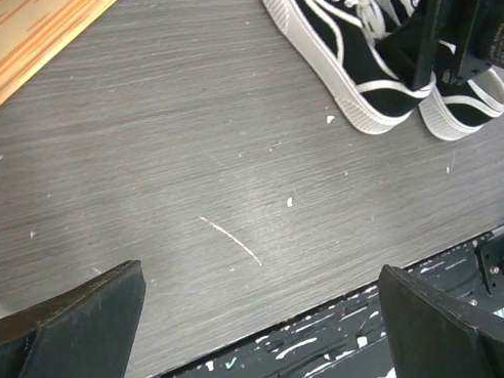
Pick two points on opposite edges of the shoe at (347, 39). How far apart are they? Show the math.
True size ≈ 9.2 cm
Opposite edges: (307, 62), (386, 18)
Apparent size = sqrt((386 - 307)^2 + (62 - 18)^2) = 90 px
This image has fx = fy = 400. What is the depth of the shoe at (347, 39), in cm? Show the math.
Depth = focal length * true size / apparent size = 400 * 9.2 / 90 = 40.9 cm
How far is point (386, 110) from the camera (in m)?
0.418
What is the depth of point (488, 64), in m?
0.362
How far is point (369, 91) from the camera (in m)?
0.407
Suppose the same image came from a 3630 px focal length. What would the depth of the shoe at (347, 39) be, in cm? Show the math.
Depth = focal length * true size / apparent size = 3630 * 9.2 / 90 = 371.1 cm
